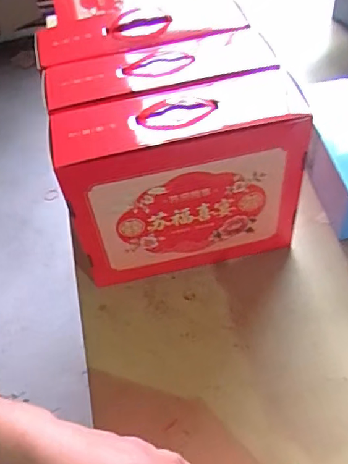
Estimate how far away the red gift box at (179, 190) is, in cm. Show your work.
Opposite edges: (56, 180), (311, 126)
Actual span ≈ 40.4 cm
Span in pixels = √((311 - 56)² + (180 - 126)²) = 261 px
Focal length ≈ 490 px
Depth = focal length × actual span / span in pixels = 490 × 40.4 / 261 = 75.8 cm
